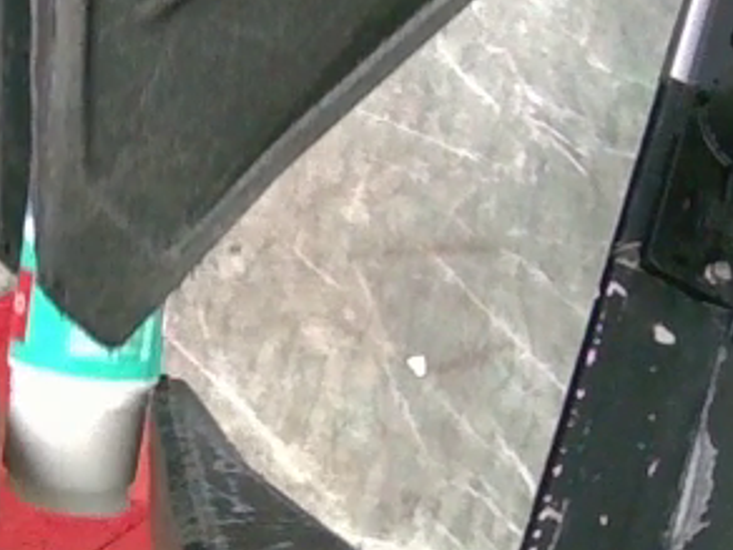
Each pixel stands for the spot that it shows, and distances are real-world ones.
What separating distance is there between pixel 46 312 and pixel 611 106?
20.99 inches

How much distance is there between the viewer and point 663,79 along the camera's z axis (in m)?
0.642

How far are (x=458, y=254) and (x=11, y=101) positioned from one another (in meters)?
0.433

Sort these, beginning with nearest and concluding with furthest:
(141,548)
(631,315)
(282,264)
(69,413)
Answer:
(69,413) → (141,548) → (282,264) → (631,315)

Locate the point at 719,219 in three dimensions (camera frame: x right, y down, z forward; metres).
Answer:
(0.174, -0.028, 0.605)

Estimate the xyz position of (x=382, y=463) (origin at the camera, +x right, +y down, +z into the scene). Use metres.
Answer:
(0.005, 0.086, 0.508)

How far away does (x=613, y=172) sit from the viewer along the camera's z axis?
60.8 cm

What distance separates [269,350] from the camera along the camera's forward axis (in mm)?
506

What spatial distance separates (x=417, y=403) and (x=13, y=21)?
40.7cm

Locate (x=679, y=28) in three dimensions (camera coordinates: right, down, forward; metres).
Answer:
(0.169, -0.138, 0.658)

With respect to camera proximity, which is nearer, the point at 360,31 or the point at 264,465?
the point at 360,31

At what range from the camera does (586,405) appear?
0.554 metres

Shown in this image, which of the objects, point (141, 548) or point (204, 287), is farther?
point (204, 287)

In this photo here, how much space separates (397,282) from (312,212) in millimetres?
53

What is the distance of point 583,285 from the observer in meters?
0.578

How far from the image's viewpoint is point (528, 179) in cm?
58.8

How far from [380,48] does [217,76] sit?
0.75 inches

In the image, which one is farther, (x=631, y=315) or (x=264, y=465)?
(x=631, y=315)

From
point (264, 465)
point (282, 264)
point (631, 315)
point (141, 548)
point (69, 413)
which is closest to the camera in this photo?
point (69, 413)

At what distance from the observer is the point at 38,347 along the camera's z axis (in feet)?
0.405

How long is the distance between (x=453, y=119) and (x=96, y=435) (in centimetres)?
47.4

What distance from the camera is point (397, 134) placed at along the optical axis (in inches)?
22.40

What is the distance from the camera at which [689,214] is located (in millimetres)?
602
